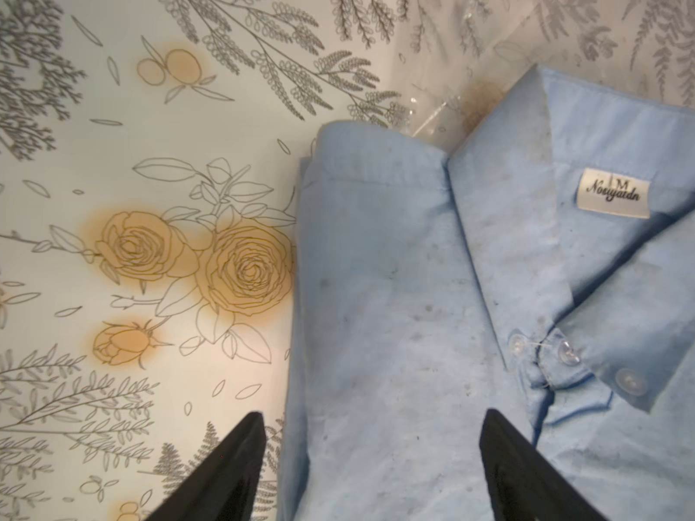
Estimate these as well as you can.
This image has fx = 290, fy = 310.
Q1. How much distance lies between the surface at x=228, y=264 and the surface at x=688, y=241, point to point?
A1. 0.255 m

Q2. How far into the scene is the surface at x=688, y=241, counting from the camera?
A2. 0.158 m

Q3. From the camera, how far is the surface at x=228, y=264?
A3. 0.134 m

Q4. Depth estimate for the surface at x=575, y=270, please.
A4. 0.160 m

